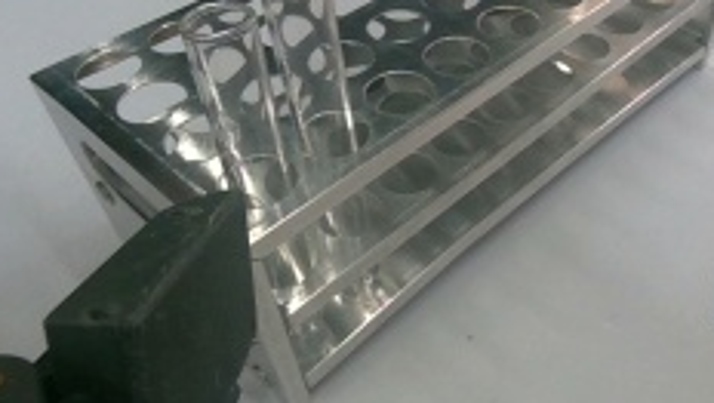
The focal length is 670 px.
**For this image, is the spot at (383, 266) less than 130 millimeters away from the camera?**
Nope.

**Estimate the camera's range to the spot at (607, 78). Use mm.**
233

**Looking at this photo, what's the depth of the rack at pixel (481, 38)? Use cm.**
19.6

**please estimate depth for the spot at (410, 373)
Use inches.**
8.0

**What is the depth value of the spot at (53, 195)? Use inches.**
11.0

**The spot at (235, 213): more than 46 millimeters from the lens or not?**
Yep.

